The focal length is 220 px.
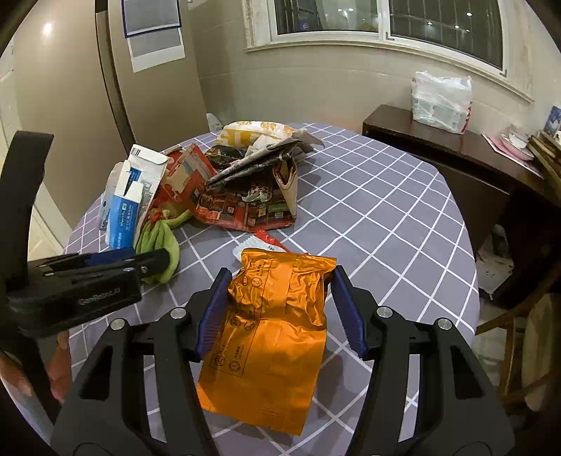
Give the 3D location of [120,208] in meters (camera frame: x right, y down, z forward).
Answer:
(-0.164, -0.009, 0.176)

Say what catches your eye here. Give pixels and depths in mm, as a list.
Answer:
- grey checked tablecloth [385, 224]: 199 mm

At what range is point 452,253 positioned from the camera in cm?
16.0

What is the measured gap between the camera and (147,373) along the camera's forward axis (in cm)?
10.3

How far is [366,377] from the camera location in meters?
0.10

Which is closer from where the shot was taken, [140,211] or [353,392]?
[353,392]

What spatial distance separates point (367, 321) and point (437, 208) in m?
0.21

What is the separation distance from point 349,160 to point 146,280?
0.961 ft

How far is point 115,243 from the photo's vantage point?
173 mm

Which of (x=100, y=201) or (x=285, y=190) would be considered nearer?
(x=285, y=190)

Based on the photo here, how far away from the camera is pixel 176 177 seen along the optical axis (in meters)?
0.17

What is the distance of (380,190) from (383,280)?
12.6 centimetres

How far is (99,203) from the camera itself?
281 mm

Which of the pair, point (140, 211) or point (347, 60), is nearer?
point (140, 211)

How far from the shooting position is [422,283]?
145 millimetres

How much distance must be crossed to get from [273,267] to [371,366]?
0.09 m

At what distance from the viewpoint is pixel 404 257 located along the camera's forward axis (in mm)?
167

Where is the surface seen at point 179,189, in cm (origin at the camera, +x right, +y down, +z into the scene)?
(-9.1, -2.4, 17.6)
